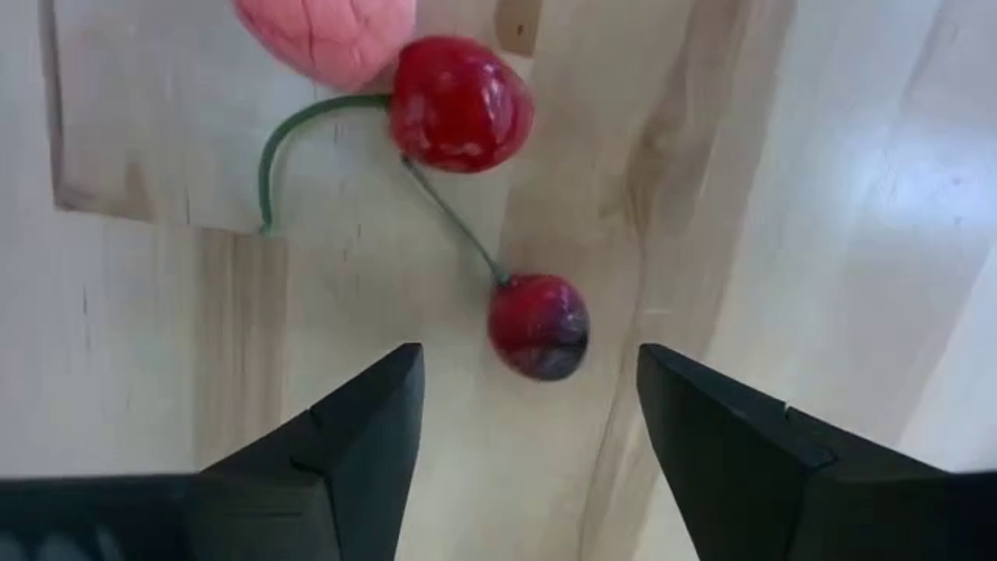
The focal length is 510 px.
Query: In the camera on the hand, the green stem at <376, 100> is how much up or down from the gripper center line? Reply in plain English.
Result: In the end effector's frame, the green stem at <376, 100>'s up/down displacement from the approach line is 2.1 inches up.
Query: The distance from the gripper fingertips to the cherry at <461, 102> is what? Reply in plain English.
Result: Right now, the cherry at <461, 102> is 2.2 inches from the gripper tips.
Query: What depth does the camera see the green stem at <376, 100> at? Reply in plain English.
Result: From the lens, the green stem at <376, 100> is about 3.9 inches away.
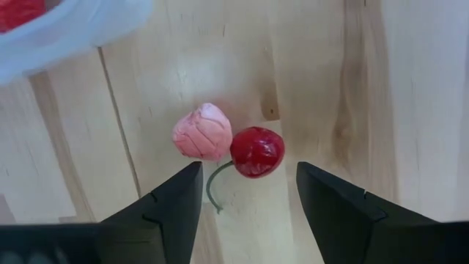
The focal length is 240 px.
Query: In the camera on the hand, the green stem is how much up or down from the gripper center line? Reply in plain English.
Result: In the end effector's frame, the green stem's up/down displacement from the approach line is 0.6 inches down.
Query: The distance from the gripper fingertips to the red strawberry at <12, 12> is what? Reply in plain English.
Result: Right now, the red strawberry at <12, 12> is 4.9 inches from the gripper tips.
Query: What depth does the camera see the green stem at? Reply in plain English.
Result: From the lens, the green stem is about 5.3 inches away.
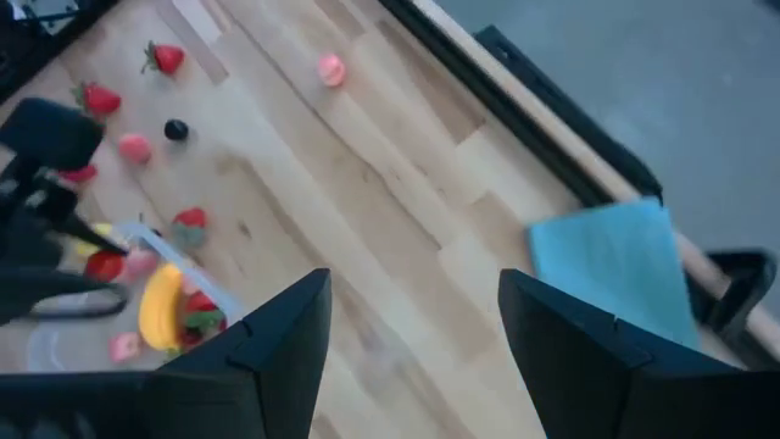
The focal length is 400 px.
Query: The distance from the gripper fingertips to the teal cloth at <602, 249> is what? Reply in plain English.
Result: Right now, the teal cloth is 11.9 inches from the gripper tips.
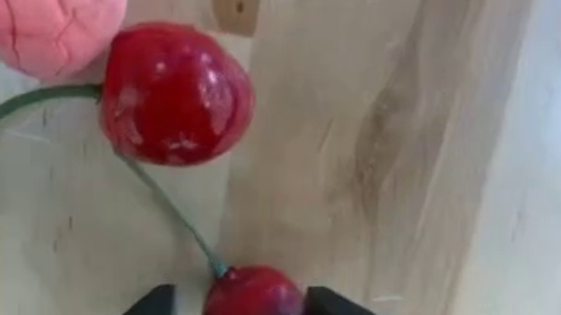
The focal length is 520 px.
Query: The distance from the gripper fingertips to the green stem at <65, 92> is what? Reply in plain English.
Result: Right now, the green stem at <65, 92> is 2.3 inches from the gripper tips.
